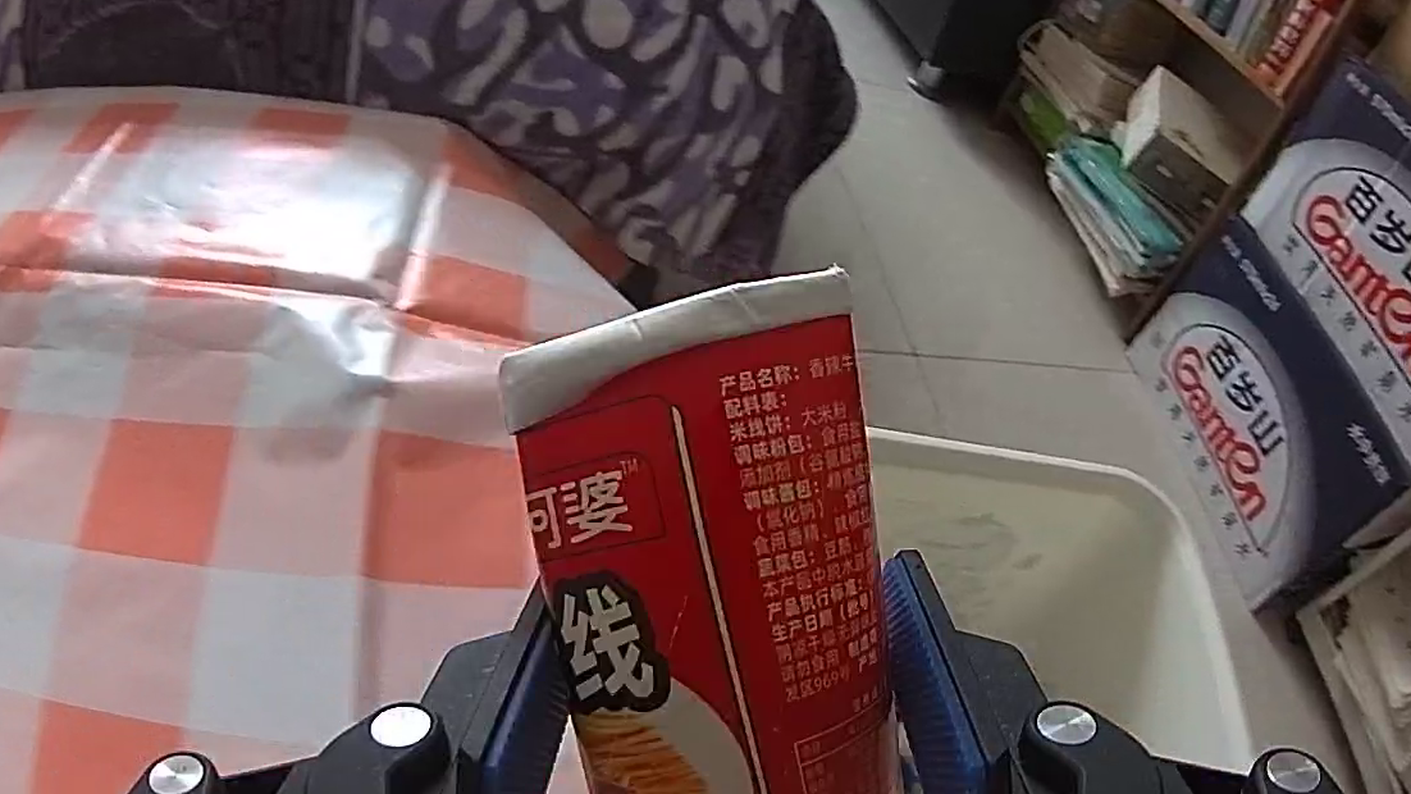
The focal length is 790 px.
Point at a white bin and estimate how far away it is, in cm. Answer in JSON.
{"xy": [1067, 560], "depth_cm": 39.4}
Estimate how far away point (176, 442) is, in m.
0.236
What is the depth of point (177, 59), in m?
0.372
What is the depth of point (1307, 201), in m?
0.635
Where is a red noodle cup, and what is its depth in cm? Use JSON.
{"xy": [697, 466], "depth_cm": 9.3}
